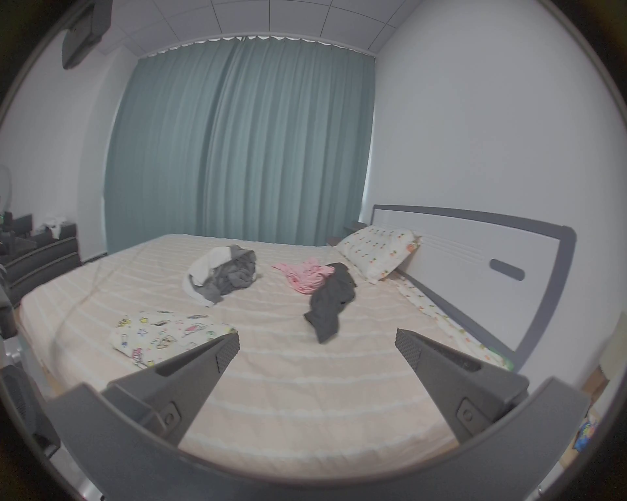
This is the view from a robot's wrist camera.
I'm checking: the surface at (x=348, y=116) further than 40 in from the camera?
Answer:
yes
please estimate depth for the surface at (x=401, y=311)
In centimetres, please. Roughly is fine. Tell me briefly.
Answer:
The depth of the surface at (x=401, y=311) is 62 cm.
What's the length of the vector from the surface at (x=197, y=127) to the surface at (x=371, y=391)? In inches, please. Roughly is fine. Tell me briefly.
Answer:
The distance of the surface at (x=197, y=127) from the surface at (x=371, y=391) is about 92 in.
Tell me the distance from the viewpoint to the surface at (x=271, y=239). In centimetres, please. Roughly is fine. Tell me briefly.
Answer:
The camera is separated from the surface at (x=271, y=239) by 177 cm.
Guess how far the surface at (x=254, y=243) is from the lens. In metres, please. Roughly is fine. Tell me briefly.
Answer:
The range from the camera to the surface at (x=254, y=243) is 1.40 m.
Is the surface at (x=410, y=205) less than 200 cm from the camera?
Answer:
yes
